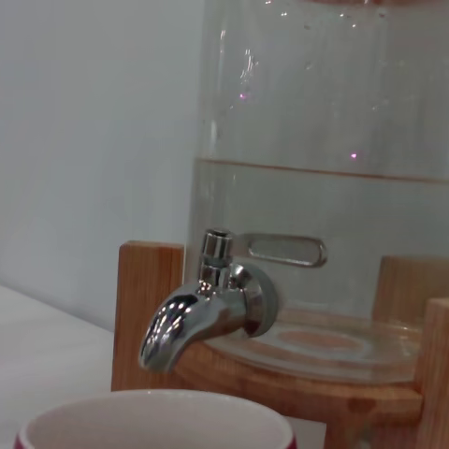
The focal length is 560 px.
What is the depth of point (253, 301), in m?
0.24
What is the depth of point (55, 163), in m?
0.64
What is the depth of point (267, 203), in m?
0.25
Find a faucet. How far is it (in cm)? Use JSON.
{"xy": [232, 296], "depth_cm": 23.6}
